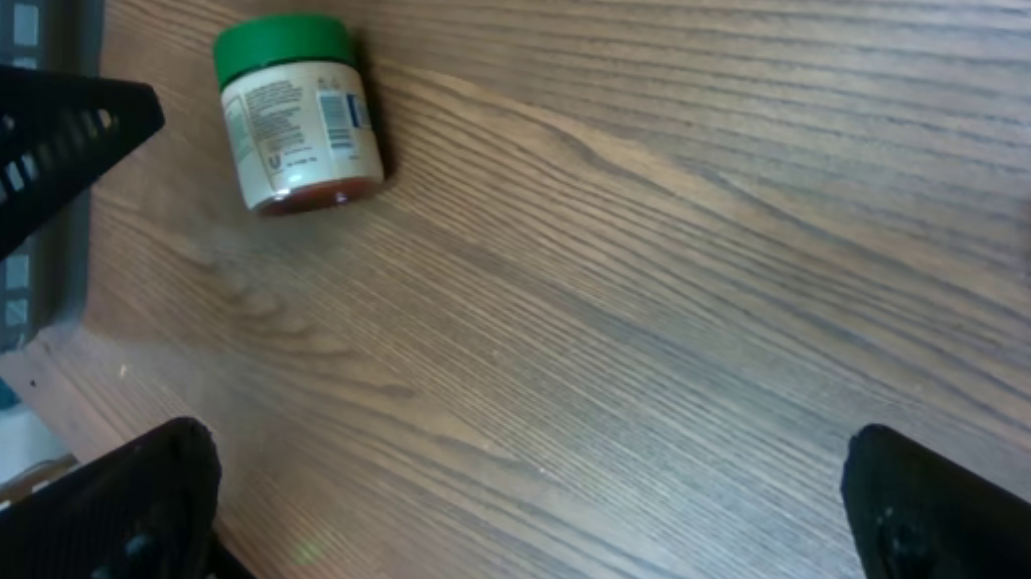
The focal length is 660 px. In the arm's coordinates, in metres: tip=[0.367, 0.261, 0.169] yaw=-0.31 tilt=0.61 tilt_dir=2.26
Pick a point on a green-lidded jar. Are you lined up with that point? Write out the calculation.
Green-lidded jar: at (305, 150)
Spot straight below the gripper: (773, 263)
Gap right in the picture ≈ -0.191 m
Gap up in the picture ≈ 0.040 m
Picture right, in the arm's axes = (cos(yaw), sin(yaw)) = (cos(-0.31), sin(-0.31)) = (0.952, -0.305)
Picture up, in the arm's axes = (-sin(yaw), cos(yaw)) = (0.305, 0.952)
Move = gap right · picture right + gap up · picture up = -0.191 · (0.952, -0.305) + 0.040 · (0.305, 0.952) = (-0.170, 0.096) m
Goal = tip + move = (0.367, 0.261) + (-0.170, 0.096) = (0.197, 0.357) m
Length of the move = √((-0.170)² + 0.096²) = 0.195 m
Lined up (within 0.02 m)? 0.195 ≥ 0.02, so no
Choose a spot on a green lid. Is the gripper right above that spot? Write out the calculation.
Green lid: at (291, 37)
Spot straight below the gripper: (773, 263)
Gap right in the picture ≈ -0.208 m
Gap up in the picture ≈ 0.091 m
Picture right, in the arm's axes = (cos(yaw), sin(yaw)) = (cos(-0.31), sin(-0.31)) = (0.952, -0.305)
Picture up, in the arm's axes = (-sin(yaw), cos(yaw)) = (0.305, 0.952)
Move = gap right · picture right + gap up · picture up = -0.208 · (0.952, -0.305) + 0.091 · (0.305, 0.952) = (-0.170, 0.150) m
Goal = tip + move = (0.367, 0.261) + (-0.170, 0.150) = (0.197, 0.411) m
Length of the move = √((-0.170)² + 0.150²) = 0.227 m
Lined up (within 0.02 m)? 0.227 ≥ 0.02, so no
